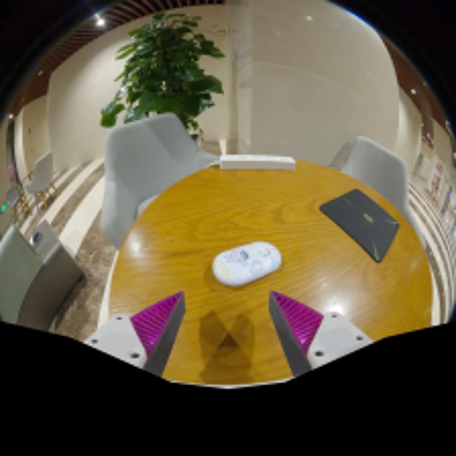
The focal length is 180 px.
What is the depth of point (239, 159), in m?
0.502
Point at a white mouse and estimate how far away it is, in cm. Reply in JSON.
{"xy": [239, 267], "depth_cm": 24.3}
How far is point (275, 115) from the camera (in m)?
0.796
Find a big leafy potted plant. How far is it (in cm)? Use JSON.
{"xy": [145, 88], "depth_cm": 91.8}
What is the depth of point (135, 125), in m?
0.782
